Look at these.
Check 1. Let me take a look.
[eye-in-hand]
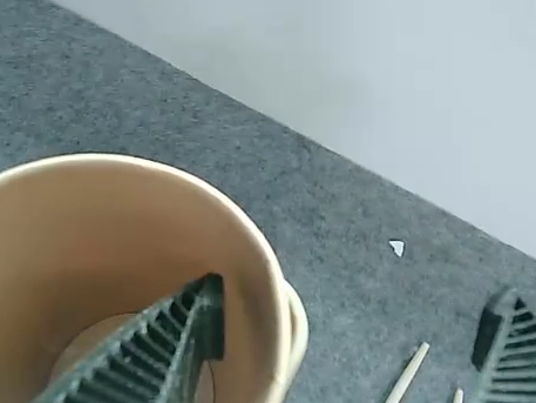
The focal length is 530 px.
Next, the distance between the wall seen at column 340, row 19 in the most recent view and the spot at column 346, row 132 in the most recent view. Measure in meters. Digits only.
0.077
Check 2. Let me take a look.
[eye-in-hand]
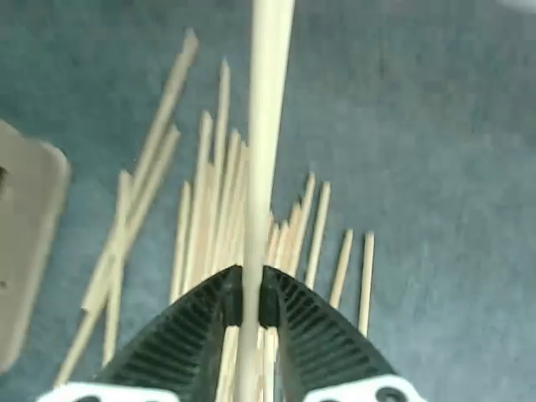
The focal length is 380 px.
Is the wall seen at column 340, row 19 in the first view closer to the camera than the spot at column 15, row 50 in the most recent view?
No.
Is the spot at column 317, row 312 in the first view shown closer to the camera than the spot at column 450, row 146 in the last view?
Yes.
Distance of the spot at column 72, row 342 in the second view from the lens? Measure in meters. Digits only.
0.240
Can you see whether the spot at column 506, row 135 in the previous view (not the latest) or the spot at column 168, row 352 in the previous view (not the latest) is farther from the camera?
spot at column 506, row 135 in the previous view (not the latest)
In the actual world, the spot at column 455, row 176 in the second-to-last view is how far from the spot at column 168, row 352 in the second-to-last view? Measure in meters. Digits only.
0.228
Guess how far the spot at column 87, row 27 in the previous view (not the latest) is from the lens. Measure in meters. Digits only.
0.281
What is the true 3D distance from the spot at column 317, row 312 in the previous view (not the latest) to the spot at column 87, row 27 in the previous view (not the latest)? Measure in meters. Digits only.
0.191
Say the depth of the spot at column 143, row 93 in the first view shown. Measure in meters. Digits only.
0.272
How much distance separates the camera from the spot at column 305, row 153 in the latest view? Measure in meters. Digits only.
0.272
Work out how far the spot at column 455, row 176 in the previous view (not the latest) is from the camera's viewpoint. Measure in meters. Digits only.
0.289
